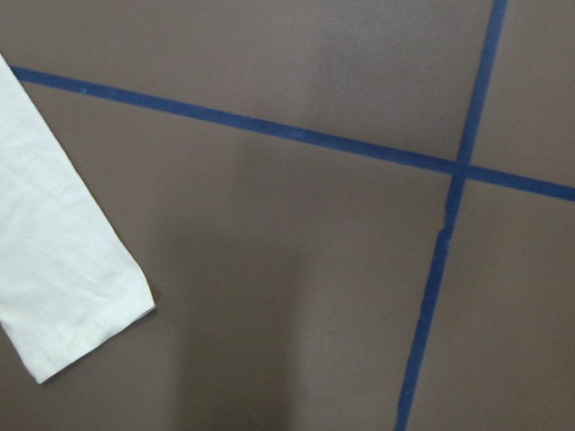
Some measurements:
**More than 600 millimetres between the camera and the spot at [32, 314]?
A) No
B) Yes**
A) No

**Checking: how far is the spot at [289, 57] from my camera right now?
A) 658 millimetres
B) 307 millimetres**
B) 307 millimetres

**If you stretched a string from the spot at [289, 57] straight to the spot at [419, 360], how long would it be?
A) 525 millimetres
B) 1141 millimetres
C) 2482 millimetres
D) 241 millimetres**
D) 241 millimetres

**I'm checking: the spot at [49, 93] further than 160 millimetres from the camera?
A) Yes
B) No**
A) Yes

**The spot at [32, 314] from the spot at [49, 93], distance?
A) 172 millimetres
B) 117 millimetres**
A) 172 millimetres

